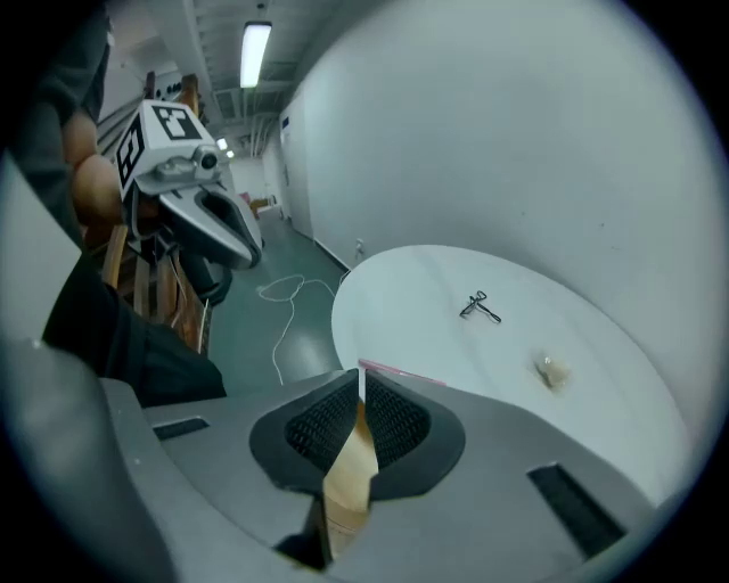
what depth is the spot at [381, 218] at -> approximately 1.062 metres
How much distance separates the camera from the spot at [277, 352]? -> approximately 1.034 metres
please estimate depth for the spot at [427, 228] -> approximately 0.794 metres
